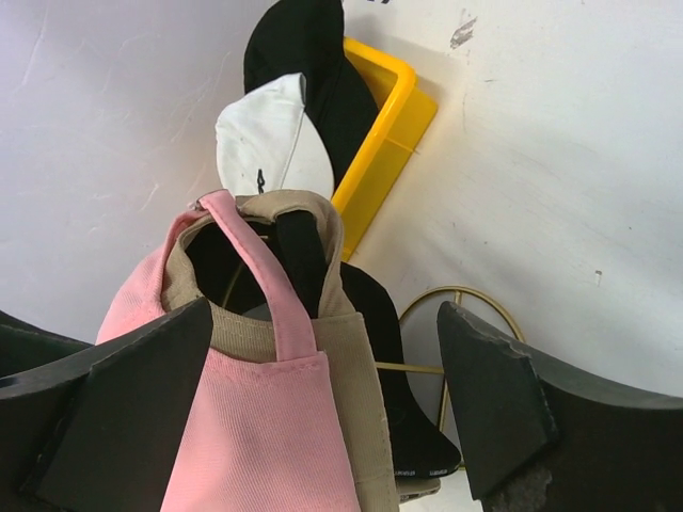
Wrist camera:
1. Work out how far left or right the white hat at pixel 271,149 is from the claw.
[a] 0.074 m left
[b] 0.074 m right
a
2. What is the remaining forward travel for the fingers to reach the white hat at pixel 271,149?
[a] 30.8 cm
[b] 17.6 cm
a
